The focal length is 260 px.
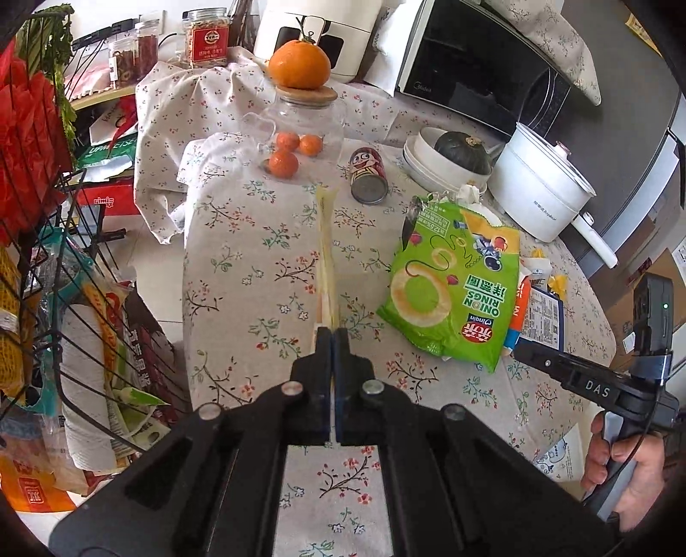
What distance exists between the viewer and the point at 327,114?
31.1cm

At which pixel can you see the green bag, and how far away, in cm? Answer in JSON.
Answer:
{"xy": [450, 282], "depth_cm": 24.8}

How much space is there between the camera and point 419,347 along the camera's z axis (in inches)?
9.15

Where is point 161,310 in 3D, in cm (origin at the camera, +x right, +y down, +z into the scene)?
(-39.0, 9.4, 51.0)

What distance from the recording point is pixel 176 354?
0.44 metres

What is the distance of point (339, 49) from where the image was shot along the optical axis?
383 millimetres

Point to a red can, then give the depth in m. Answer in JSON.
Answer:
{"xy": [369, 175], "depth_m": 0.325}

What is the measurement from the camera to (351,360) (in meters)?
0.10

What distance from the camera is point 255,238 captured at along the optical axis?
0.28 metres

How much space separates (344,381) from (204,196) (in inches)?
11.83

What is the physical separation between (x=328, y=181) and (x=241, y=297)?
0.22 m

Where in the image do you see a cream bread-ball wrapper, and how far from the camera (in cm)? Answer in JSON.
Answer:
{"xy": [327, 257], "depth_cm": 15.6}

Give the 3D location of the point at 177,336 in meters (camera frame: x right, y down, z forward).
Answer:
(-0.334, 0.146, 0.489)

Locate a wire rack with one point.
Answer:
(64, 278)

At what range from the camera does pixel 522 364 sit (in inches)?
9.94

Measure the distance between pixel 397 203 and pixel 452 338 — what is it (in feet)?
0.75

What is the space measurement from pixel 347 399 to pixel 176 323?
0.56 m

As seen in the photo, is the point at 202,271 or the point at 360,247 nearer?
the point at 202,271

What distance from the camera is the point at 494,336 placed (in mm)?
215

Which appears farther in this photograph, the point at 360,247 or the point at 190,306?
the point at 360,247

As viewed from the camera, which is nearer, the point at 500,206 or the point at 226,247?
the point at 226,247
